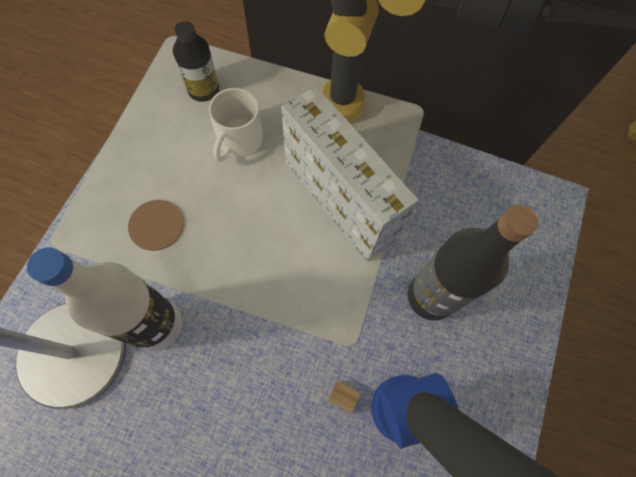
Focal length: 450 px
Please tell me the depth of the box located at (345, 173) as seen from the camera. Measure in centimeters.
Along the camera's viewing axis, the box located at (345, 173) is 58.1 cm out.
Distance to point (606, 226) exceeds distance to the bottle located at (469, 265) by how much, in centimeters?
The extra depth of point (606, 226) over the bottle located at (469, 265) is 107.5 cm.
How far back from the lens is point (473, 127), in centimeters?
From the viewpoint of this photo, point (473, 127) is 117.6 cm away.
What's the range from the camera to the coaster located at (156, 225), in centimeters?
Measured from the camera, the coaster located at (156, 225) is 70.6 cm away.
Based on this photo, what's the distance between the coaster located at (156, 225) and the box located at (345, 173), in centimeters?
The actual distance between the coaster located at (156, 225) and the box located at (345, 173) is close to 32.3 cm.
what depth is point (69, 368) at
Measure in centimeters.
Measured from the camera, point (69, 368) is 61.9 cm away.
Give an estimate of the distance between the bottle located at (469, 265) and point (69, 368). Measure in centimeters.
In the real scene, the bottle located at (469, 265) and point (69, 368) are separated by 54.7 cm, point to point.
